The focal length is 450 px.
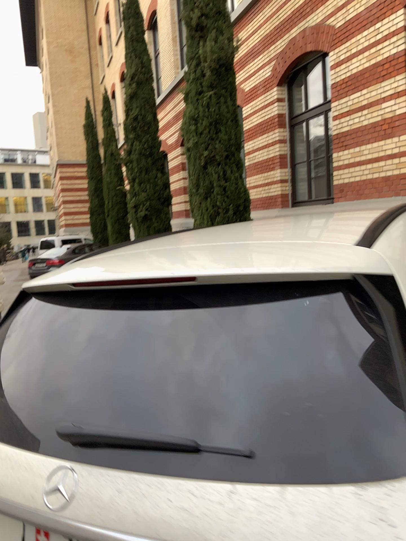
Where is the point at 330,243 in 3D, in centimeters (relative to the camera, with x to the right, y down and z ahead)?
(31, -5, 111)

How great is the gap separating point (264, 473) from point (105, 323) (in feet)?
1.70

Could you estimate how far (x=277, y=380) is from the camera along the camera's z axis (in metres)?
0.83

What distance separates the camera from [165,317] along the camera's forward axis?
3.32 feet

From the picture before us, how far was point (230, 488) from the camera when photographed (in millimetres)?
742

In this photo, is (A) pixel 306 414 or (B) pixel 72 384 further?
(B) pixel 72 384

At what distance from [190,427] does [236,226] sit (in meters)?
0.88

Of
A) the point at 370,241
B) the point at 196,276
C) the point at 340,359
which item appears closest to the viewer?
the point at 340,359

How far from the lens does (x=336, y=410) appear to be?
0.77m

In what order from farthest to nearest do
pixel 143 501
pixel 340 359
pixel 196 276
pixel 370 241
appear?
pixel 370 241 > pixel 196 276 > pixel 340 359 > pixel 143 501

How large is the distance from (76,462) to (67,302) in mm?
469

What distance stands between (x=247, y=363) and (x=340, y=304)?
0.74 ft

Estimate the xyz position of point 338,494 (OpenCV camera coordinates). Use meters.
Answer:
(0.21, 0.36, 0.70)

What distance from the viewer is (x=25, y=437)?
0.98 m

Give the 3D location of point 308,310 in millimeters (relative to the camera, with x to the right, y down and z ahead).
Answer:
(216, 93, 912)

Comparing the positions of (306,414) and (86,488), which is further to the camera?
(86,488)

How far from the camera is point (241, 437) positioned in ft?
2.57

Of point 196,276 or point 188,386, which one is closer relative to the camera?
point 188,386

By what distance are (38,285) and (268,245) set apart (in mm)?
645

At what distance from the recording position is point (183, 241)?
4.63 feet

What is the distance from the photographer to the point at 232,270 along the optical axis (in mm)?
957

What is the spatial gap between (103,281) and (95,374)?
8.9 inches

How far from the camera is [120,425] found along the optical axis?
87cm
